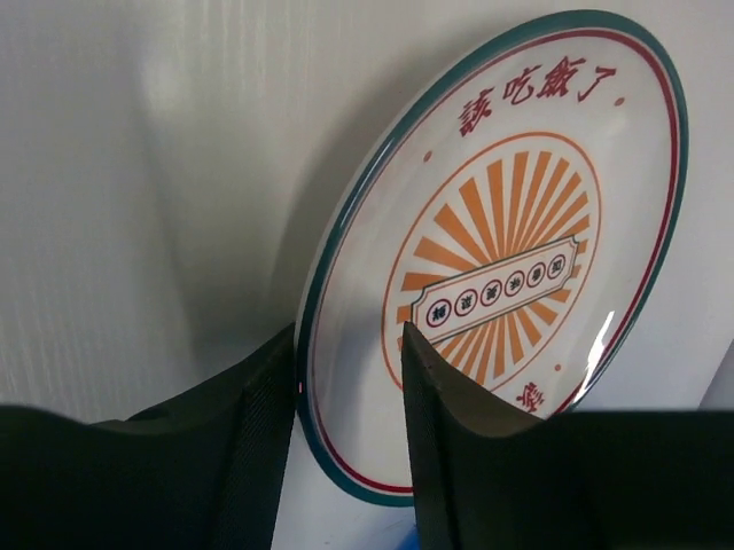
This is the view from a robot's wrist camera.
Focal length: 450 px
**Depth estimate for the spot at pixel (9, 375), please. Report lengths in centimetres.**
Looks like 10.6 cm.

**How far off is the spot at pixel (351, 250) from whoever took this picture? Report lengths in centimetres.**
About 13.4 cm from the camera.

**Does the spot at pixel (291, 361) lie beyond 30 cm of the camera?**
No.

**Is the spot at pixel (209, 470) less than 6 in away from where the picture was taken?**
Yes.

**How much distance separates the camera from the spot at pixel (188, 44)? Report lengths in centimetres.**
Close to 9.9 cm.

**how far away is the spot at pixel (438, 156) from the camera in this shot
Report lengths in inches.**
It's about 5.4 in away.

